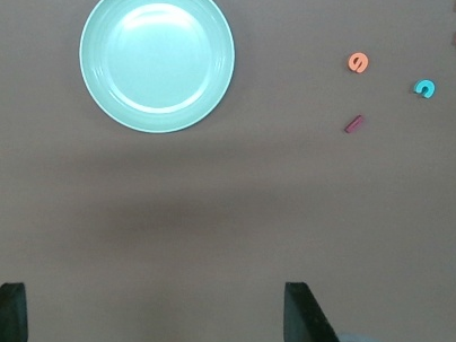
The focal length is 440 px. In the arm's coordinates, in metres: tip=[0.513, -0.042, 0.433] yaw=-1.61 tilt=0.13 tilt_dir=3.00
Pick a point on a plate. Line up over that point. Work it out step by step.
Plate: pixel (156, 42)
Where the gripper would land: (180, 104)
Gap right in the picture ≈ -0.029 m
Gap up in the picture ≈ 0.082 m
Picture right, in the arm's axes = (cos(yaw), sin(yaw)) = (cos(-1.61), sin(-1.61)) = (-0.039, -0.999)
Picture up, in the arm's axes = (-sin(yaw), cos(yaw)) = (0.999, -0.039)
Move = gap right × picture right + gap up × picture up = -0.029 × (-0.039, -0.999) + 0.082 × (0.999, -0.039) = (0.083, 0.026) m
New position = tip + move = (0.513, -0.042) + (0.083, 0.026) = (0.596, -0.016) m
Distance to move = √(0.083² + 0.026²) = 0.087 m
Lined up to begin with (within 0.02 m)? 0.087 ≥ 0.02, so no
